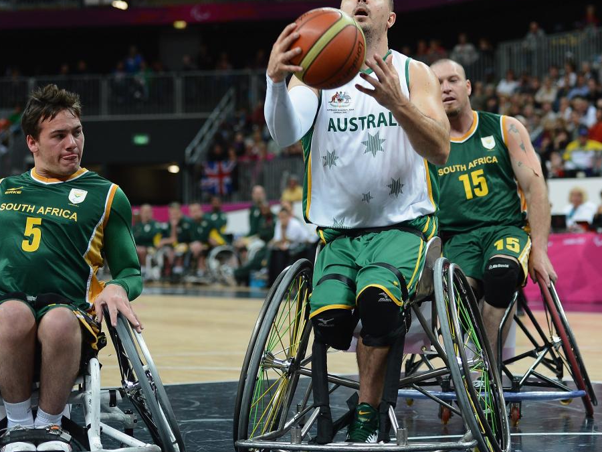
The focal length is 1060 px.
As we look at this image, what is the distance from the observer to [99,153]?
93.0ft

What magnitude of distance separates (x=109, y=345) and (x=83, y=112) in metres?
18.2

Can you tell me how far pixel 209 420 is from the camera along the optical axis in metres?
5.63

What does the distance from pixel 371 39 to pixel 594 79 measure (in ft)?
49.9

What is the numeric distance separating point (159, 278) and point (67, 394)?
1764cm

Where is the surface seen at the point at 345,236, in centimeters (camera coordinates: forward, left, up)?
(450, -19, -4)

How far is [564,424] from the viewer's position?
5566 mm

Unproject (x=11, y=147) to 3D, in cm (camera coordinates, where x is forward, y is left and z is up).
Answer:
(2631, 716, 194)

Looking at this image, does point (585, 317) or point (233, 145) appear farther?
point (233, 145)

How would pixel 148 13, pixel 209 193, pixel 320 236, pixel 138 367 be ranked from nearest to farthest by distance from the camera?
pixel 138 367 < pixel 320 236 < pixel 209 193 < pixel 148 13

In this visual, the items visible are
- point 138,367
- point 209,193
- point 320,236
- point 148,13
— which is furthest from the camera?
point 148,13

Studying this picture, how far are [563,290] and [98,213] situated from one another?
11.6m

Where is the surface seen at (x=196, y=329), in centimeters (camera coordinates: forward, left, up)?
(1113, 109, -109)

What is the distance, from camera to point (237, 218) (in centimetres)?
2205

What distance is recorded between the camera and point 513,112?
19.5 meters

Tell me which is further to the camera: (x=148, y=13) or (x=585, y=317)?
(x=148, y=13)

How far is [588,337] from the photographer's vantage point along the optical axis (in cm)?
998

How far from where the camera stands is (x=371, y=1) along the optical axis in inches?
174

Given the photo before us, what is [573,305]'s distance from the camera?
14393mm

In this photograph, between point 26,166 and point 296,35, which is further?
point 26,166

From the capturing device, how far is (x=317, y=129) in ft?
14.7

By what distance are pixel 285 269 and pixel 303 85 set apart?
819mm

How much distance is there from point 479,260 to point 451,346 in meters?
2.17
